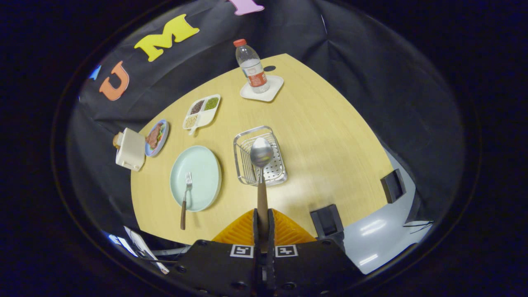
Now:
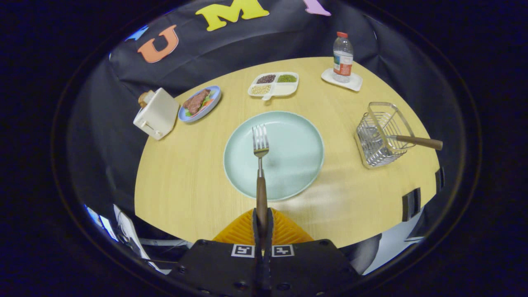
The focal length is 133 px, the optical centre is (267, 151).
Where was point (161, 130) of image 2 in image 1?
[137, 164]
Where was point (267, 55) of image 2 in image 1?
[207, 72]
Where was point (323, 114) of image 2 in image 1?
[231, 138]
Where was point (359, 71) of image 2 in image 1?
[288, 71]
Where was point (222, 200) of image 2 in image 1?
[178, 212]
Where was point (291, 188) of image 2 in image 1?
[206, 203]
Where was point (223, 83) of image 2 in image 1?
[172, 113]
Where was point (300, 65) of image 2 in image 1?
[229, 80]
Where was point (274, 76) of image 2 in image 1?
[202, 103]
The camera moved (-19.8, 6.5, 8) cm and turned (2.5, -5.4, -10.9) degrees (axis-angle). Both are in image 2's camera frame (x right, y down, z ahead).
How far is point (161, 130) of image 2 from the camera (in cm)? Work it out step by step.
In image 1: (137, 164)
Lens distortion: too large to triangulate
Depth ≈ 38.2 cm
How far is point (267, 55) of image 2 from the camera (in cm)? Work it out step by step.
In image 1: (207, 72)
Lens distortion: too large to triangulate
Depth ≈ 57.5 cm
